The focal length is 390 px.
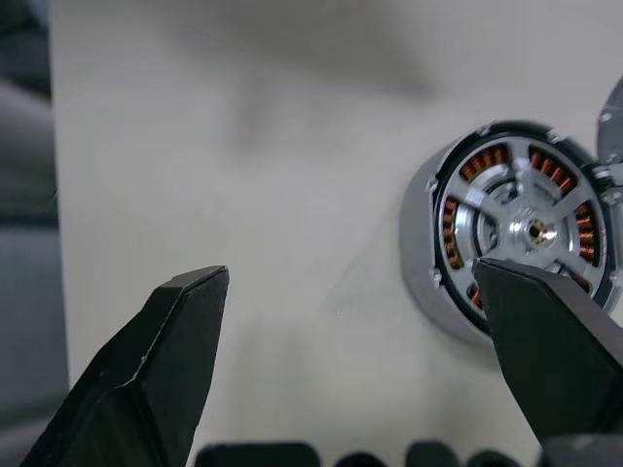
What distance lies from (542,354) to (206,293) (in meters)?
0.070

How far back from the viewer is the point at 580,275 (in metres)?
0.165

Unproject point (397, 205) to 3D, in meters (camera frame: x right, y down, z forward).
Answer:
(0.040, -0.012, 0.169)

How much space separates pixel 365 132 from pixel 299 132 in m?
0.030

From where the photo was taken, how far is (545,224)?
0.165 metres

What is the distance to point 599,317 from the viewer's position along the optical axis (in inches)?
2.61

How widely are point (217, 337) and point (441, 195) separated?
11.0cm

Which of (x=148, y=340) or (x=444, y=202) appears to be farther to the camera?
(x=444, y=202)

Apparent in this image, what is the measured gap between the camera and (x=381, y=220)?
166mm

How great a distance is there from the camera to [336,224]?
0.162m

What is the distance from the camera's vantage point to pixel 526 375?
3.09 inches

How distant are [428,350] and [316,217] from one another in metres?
0.073

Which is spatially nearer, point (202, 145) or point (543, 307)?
point (543, 307)

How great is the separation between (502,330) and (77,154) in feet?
0.514

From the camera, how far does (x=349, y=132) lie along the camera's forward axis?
0.170 metres

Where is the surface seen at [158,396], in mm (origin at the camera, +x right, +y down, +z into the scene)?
(-24, 27, 62)

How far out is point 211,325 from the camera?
0.091 meters

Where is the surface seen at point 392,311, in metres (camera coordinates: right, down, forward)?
(0.036, 0.033, 0.161)

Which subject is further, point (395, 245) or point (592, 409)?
point (395, 245)

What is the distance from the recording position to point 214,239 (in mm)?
152

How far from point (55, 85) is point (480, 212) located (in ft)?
0.593
